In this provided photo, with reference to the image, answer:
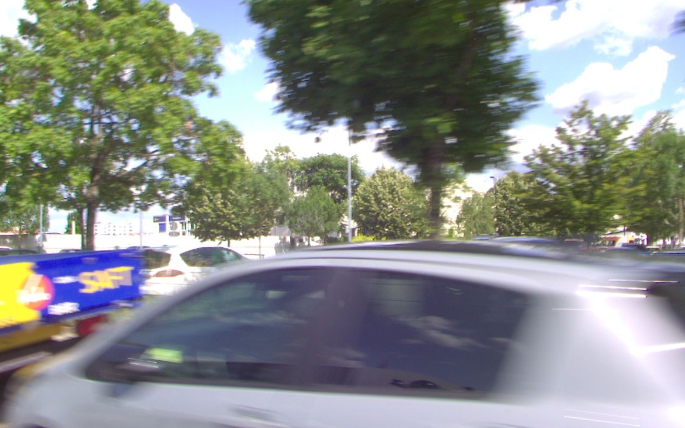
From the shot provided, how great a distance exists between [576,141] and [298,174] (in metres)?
40.2

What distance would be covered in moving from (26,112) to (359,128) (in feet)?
24.2

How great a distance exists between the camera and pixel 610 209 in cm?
2237

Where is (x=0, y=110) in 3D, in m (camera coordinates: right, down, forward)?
(-7.27, -2.12, 11.27)

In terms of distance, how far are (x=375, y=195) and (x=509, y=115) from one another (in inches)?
1540

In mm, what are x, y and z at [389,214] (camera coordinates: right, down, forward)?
(3723, 71, 44066)

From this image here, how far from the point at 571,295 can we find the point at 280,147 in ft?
180

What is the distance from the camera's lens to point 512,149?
28.1 feet

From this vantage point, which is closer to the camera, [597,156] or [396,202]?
[597,156]

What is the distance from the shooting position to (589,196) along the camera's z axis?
2288 centimetres

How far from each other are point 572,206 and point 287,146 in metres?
37.1

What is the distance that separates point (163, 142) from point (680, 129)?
33473 mm

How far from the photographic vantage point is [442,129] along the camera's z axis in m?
7.78

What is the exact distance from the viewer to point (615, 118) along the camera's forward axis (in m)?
21.3

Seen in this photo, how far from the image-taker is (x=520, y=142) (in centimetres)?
889

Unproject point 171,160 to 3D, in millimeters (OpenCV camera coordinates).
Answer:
(-3762, -1121, 11793)

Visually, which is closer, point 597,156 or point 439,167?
point 439,167

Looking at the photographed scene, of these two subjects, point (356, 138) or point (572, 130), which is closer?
point (356, 138)

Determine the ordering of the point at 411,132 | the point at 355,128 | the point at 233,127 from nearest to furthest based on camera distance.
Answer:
1. the point at 411,132
2. the point at 355,128
3. the point at 233,127

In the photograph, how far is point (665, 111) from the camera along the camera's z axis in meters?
38.3

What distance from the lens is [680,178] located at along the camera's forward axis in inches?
1408

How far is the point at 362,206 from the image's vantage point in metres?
45.2

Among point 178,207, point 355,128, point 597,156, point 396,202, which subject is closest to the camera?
point 355,128
